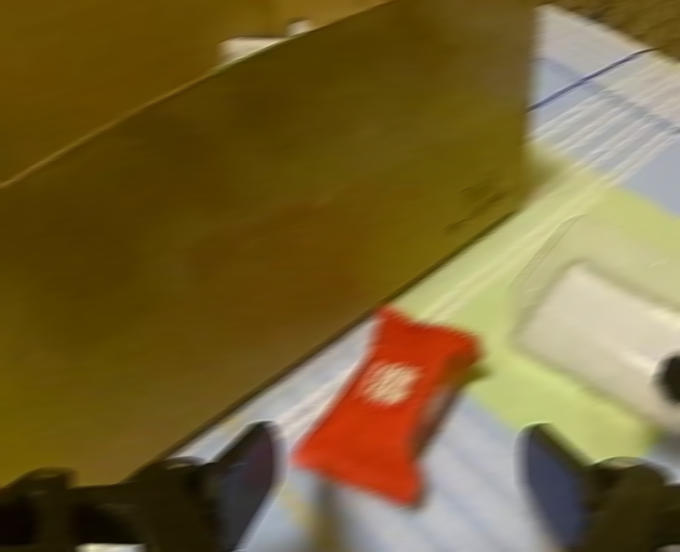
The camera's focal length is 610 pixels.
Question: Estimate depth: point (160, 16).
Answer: approximately 12.8 in

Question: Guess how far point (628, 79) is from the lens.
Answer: approximately 14.2 in

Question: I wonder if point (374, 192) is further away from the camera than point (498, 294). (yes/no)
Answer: no

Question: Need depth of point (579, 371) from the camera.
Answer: approximately 8.6 in

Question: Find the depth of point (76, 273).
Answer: approximately 5.7 in

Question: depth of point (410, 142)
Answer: approximately 7.9 in

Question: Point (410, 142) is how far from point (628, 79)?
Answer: approximately 9.8 in

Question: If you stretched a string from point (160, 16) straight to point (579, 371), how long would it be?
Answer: approximately 11.7 in

